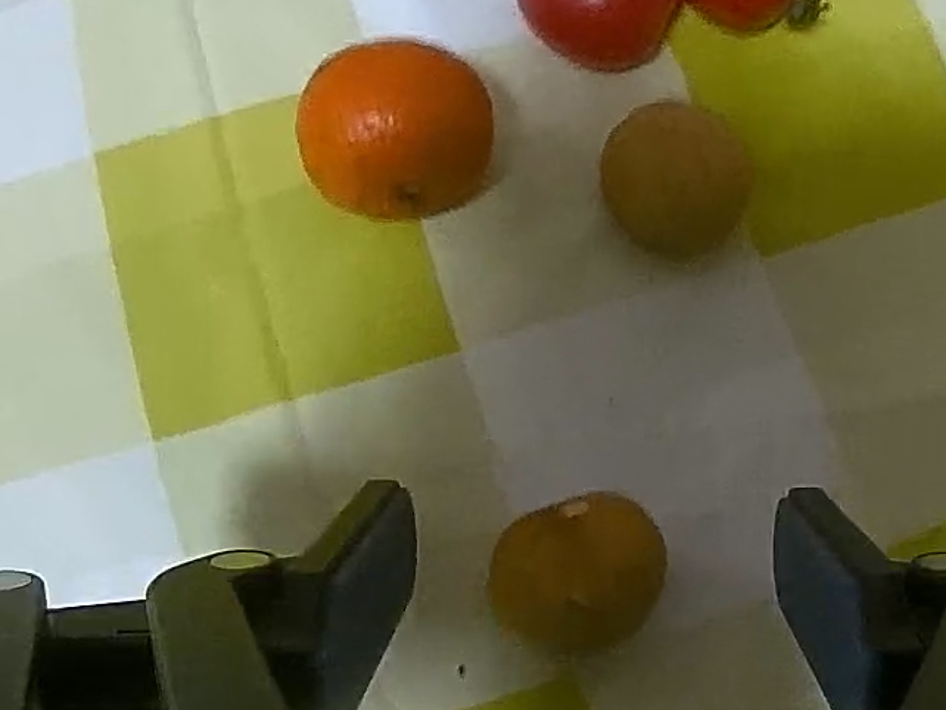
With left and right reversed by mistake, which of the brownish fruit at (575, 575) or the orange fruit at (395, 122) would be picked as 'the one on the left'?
the brownish fruit
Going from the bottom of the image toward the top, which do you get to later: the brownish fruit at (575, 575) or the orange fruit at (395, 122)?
the orange fruit
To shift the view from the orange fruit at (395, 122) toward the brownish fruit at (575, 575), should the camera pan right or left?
right
